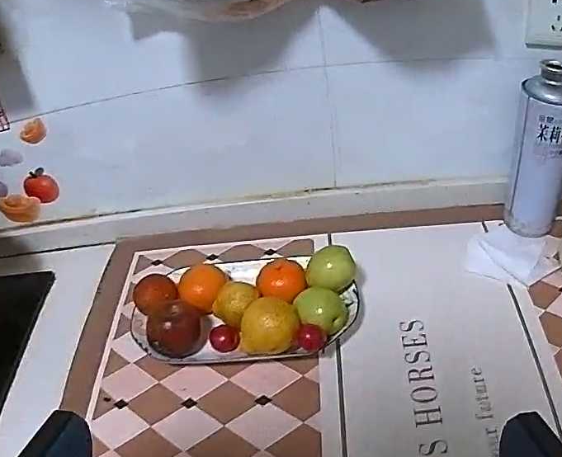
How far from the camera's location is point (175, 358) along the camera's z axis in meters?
0.554

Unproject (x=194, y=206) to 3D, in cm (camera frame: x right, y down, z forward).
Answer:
(-12.8, -3.3, 74.9)

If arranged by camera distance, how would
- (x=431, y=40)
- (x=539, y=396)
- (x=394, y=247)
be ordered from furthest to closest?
(x=394, y=247), (x=431, y=40), (x=539, y=396)

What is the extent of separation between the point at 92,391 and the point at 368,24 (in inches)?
21.68

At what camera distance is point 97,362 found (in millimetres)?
592

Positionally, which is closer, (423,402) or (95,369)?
(423,402)

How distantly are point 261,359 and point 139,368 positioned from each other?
0.148 meters

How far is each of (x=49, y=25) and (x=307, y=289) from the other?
18.48 inches

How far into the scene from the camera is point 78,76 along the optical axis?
24.32 inches

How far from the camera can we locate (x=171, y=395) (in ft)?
1.784

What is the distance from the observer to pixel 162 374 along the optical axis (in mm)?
568

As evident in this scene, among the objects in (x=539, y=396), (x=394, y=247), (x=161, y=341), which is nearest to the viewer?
(x=539, y=396)

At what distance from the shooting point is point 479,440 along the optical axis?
0.447 meters

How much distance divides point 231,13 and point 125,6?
0.134 metres

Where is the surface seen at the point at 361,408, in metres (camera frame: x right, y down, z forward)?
(0.083, 0.185, 0.500)

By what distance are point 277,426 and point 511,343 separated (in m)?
0.280

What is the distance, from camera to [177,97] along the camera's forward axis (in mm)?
645

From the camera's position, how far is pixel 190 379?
55.8 centimetres

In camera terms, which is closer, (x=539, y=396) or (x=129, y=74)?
(x=539, y=396)

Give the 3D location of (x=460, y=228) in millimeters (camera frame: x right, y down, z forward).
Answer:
(256, -2, 699)

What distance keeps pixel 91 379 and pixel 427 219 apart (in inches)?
20.05

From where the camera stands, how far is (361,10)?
569 millimetres
